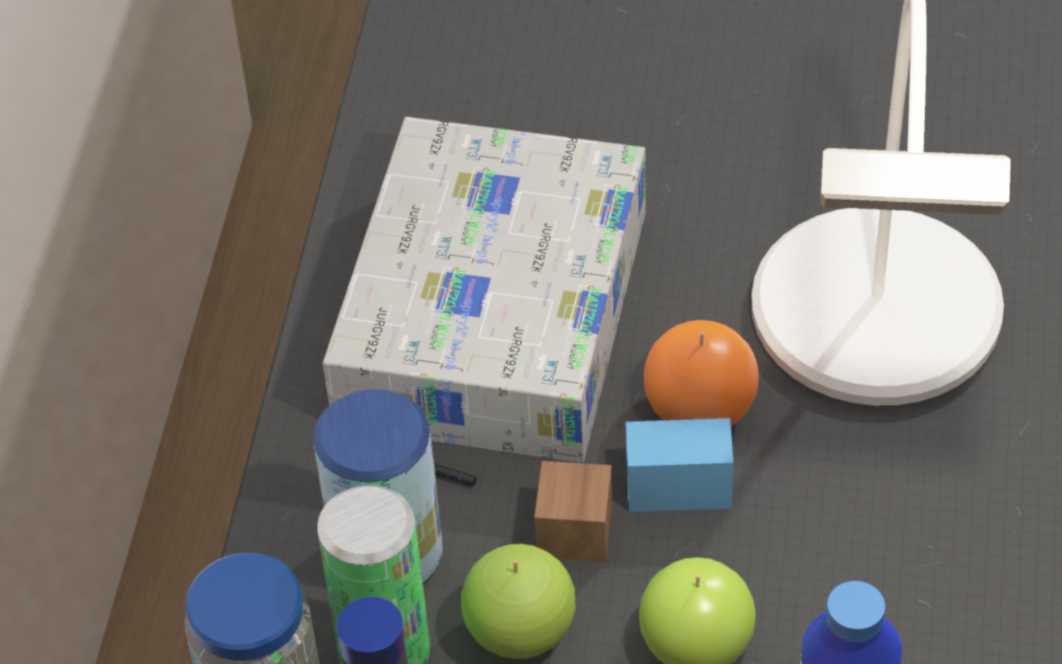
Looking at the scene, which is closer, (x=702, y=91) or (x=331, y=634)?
(x=331, y=634)

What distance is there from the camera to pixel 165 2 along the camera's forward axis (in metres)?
2.685

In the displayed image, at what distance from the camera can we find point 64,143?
2.391m

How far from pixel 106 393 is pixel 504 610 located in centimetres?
115.5

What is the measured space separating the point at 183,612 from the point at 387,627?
1495mm

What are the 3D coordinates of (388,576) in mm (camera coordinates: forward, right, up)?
(1461, -77, -133)

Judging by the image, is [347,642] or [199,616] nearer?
[347,642]

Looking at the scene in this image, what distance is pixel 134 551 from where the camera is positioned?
272.7cm

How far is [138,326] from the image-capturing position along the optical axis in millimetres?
2693

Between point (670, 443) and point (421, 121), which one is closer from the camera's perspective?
point (670, 443)

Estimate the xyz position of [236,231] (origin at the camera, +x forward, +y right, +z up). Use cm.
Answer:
(300.0, -32.9, 11.2)

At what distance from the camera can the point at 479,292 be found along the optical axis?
1654mm

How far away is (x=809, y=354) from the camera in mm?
1672

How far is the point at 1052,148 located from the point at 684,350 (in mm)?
341

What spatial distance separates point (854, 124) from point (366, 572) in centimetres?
55.2

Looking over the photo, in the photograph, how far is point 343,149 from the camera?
1823 millimetres

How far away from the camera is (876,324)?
66.35 inches
